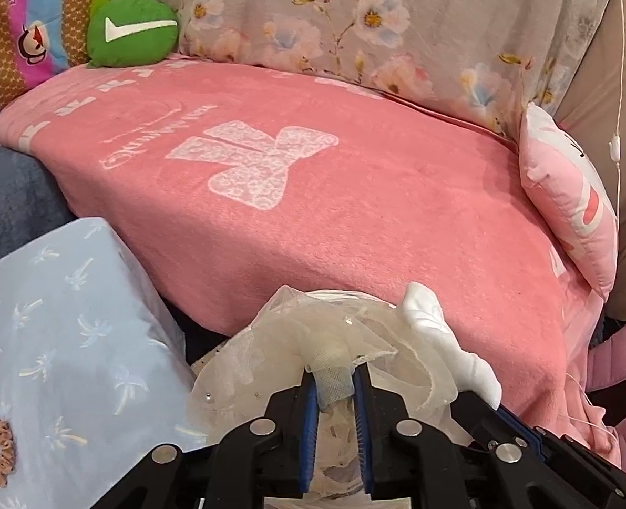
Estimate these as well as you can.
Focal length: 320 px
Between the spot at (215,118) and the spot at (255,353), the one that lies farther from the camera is the spot at (215,118).
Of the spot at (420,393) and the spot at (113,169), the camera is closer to the spot at (420,393).
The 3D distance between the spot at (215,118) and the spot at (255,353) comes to 560 millimeters.
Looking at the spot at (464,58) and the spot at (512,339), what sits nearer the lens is the spot at (512,339).
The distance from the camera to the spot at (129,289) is 339 millimeters.
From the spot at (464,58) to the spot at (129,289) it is 881 millimeters.
